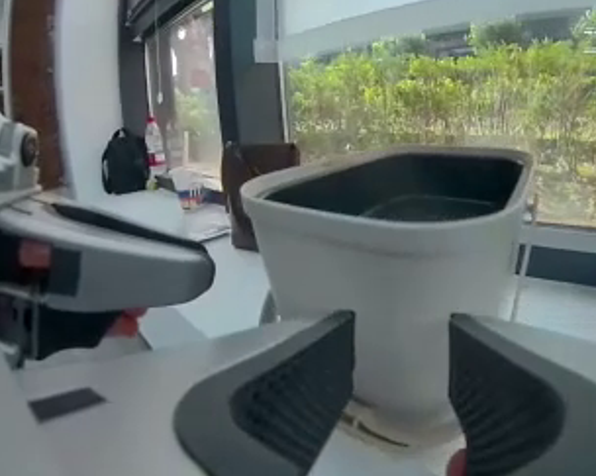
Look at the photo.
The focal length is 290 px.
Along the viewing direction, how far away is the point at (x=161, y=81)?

1134 mm.

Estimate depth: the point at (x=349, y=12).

429 mm.

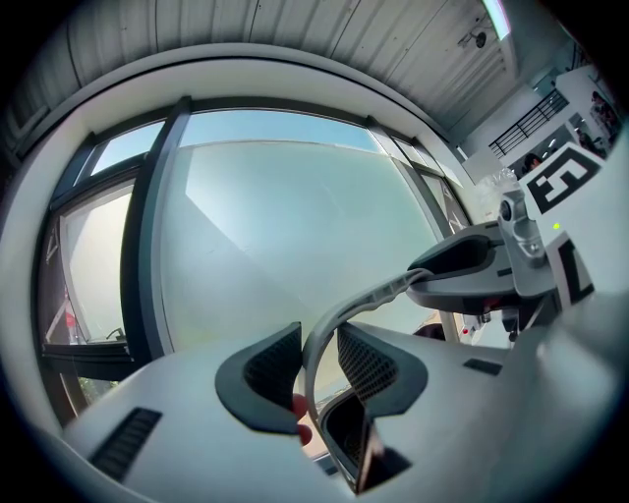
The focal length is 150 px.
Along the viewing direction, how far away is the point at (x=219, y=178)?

557 mm.

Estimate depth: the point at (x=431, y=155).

1433 mm.

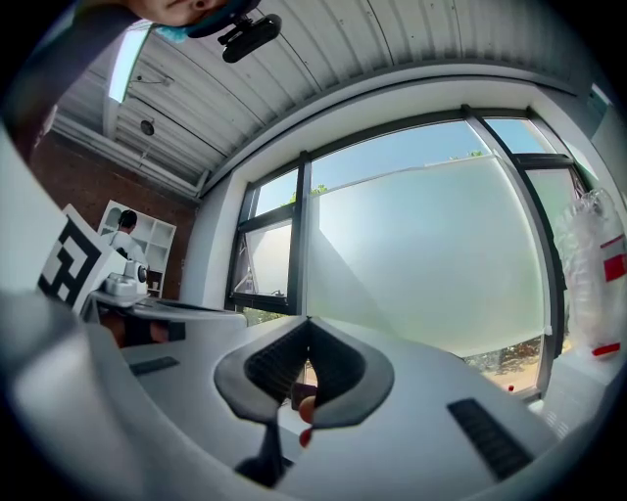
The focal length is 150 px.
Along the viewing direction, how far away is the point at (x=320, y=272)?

1043 mm.

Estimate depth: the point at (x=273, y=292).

1483 mm.

